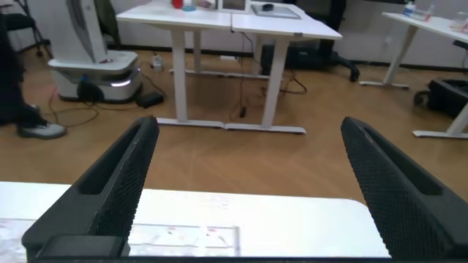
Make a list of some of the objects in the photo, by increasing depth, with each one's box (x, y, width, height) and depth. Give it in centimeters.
1. white desk: [0, 182, 390, 75], 30.6 cm
2. white desk: [117, 0, 224, 134], 132.8 cm
3. silver laptop: [252, 3, 49, 17], 168.7 cm
4. white mobile robot: [48, 0, 94, 103], 170.9 cm
5. white desk: [360, 12, 108, 127], 179.2 cm
6. black power adapter: [135, 91, 30, 18], 189.9 cm
7. black office chair: [4, 0, 49, 58], 201.0 cm
8. black bag: [414, 79, 54, 39], 204.3 cm
9. plastic bottle: [153, 55, 11, 17], 247.8 cm

